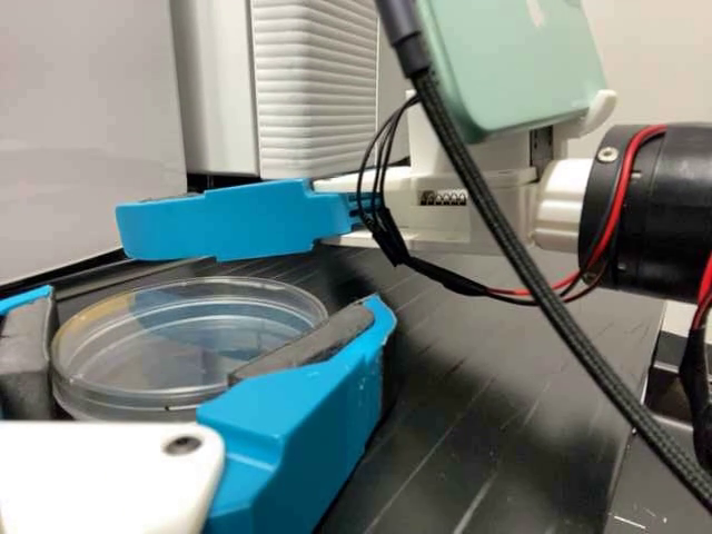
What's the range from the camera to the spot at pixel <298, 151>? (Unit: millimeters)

398 millimeters

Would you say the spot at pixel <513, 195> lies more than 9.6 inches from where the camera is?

no

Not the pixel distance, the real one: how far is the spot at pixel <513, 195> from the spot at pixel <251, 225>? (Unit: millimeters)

119 millimeters

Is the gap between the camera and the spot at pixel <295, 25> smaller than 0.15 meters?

no

